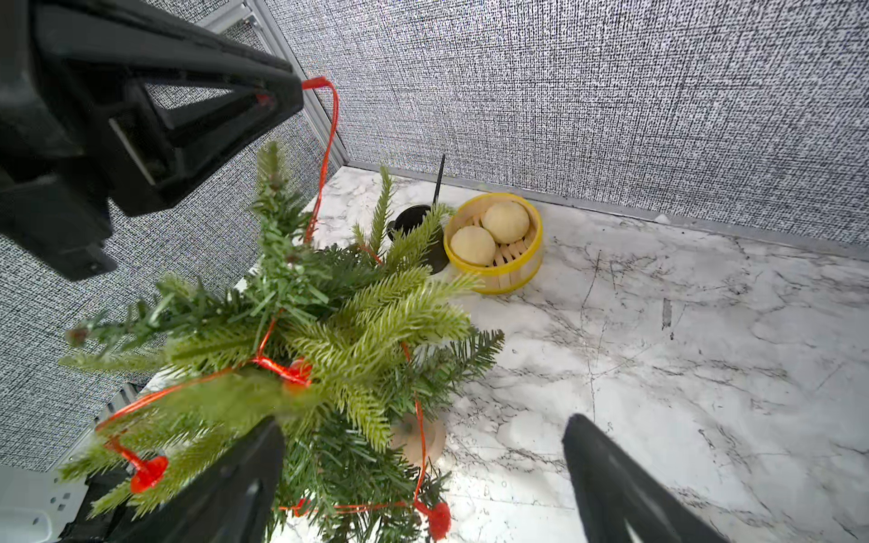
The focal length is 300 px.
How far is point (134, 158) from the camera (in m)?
0.11
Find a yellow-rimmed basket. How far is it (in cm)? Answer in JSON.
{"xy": [517, 263], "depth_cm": 46.1}
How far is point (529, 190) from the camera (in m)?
0.62
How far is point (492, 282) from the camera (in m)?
0.49
